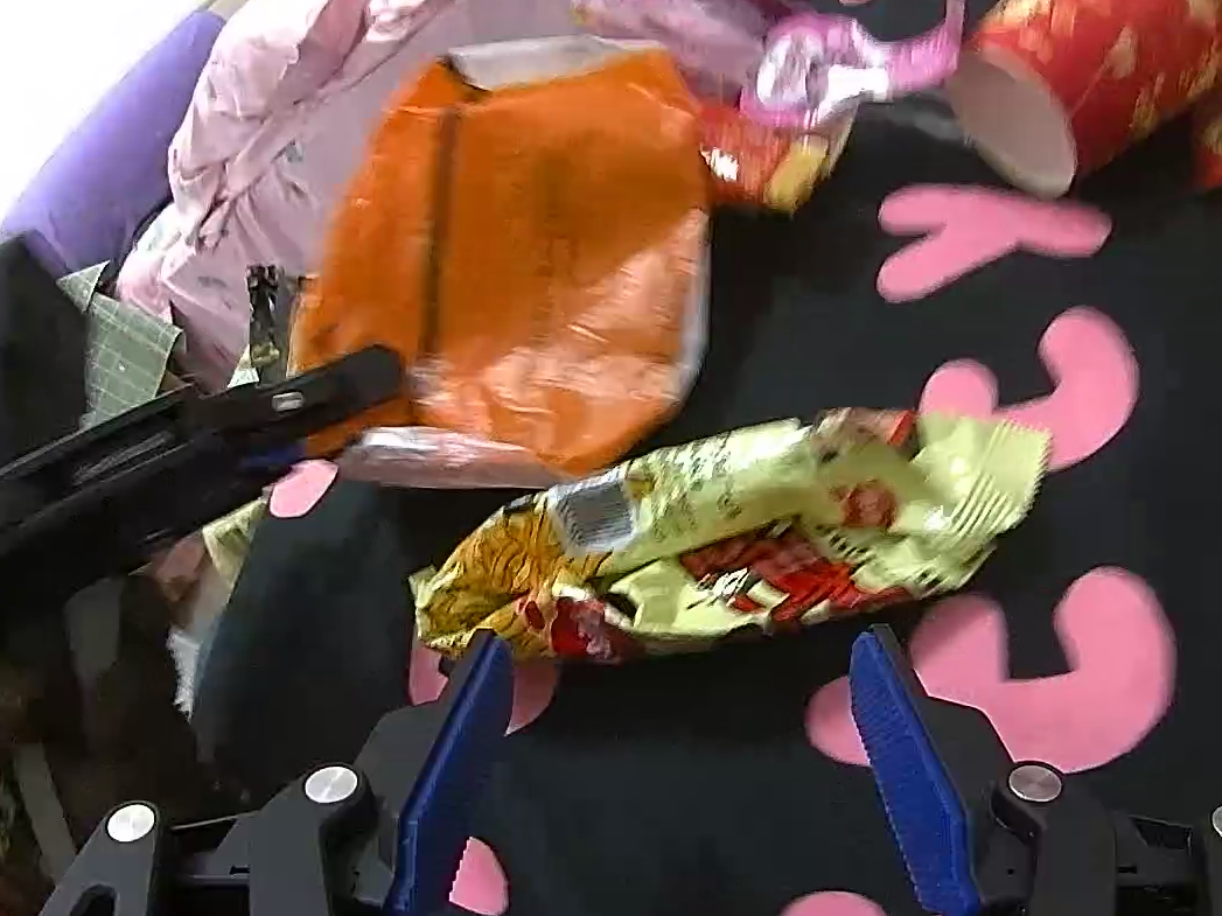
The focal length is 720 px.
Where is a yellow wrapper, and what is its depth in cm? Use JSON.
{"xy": [738, 536], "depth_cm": 15.3}
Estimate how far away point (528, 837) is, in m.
0.151
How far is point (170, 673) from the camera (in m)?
0.181
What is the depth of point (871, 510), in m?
0.143
